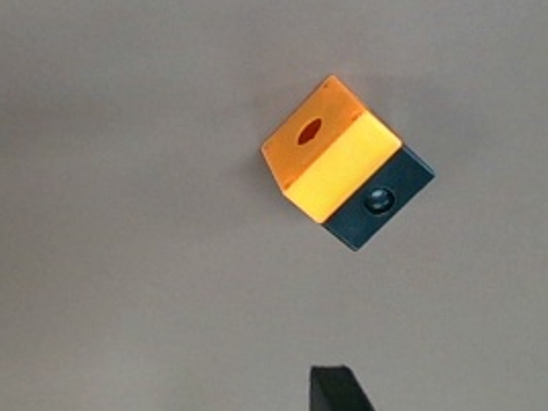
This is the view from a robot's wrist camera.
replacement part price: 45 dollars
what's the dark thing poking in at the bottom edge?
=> part of the gripper, likely a finger
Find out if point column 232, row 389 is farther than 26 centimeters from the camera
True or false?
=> True
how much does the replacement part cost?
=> 45 dollars
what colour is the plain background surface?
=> grey
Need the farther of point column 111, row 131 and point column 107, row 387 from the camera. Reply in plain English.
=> My answer is point column 107, row 387.
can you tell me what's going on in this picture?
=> a small boxy object with orange, yellow and black parts sits tilted on a plain grey surface. it has a reddish oval spot on one face and a dark round feature on the black part. a bit of a black gripper finger shows at the bottom edge, not touching it.
